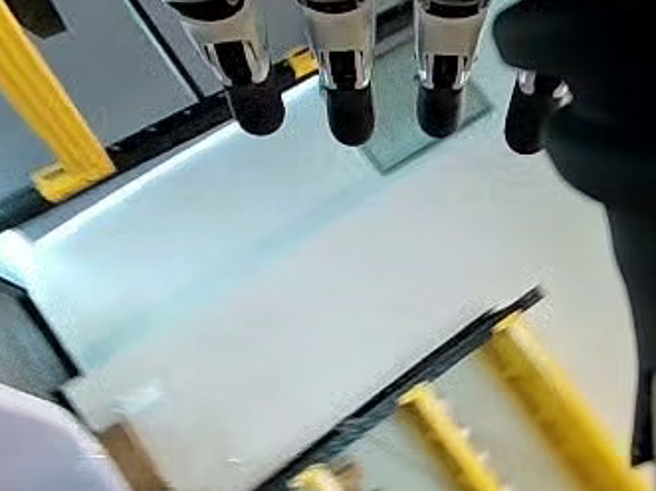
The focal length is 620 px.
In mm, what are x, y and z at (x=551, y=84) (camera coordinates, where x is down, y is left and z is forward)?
(-43, -59, 161)

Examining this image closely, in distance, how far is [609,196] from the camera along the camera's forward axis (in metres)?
0.059

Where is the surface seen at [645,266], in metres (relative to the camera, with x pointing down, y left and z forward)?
(0.002, -0.032, 0.060)

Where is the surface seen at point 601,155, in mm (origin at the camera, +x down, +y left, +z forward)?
(-9, -26, 58)

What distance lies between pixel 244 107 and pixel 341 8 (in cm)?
4.8

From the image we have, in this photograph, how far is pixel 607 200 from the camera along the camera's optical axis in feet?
0.197

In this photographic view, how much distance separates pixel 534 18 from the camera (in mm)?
61

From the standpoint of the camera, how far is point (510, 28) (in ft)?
0.212

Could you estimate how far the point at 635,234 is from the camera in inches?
2.35

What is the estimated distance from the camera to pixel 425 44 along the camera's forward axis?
0.570ft

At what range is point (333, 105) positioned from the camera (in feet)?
0.662

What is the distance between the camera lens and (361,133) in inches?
8.44

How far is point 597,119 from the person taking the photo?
0.059 m
